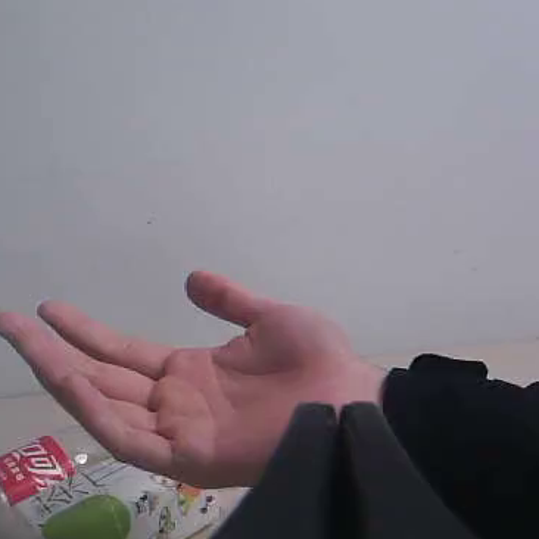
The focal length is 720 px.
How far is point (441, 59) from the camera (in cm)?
62.7
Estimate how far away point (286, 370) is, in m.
0.287
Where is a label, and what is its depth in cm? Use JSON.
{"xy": [27, 470], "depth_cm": 48.8}
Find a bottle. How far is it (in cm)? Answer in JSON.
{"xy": [39, 526], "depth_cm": 41.9}
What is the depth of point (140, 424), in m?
0.280
